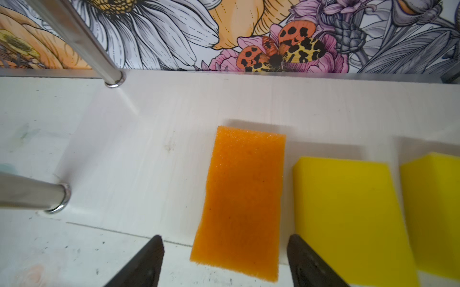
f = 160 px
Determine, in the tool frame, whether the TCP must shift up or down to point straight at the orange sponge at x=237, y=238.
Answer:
down
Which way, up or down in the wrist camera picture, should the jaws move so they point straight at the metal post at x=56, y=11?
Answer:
up
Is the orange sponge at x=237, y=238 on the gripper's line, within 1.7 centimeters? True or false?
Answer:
false
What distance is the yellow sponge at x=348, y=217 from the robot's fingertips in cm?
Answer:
10.1 centimeters
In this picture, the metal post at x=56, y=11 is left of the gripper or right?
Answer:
left
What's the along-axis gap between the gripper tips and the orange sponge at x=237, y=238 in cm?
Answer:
2.5 centimeters
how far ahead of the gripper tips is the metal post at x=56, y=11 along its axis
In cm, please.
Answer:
13.0 centimeters
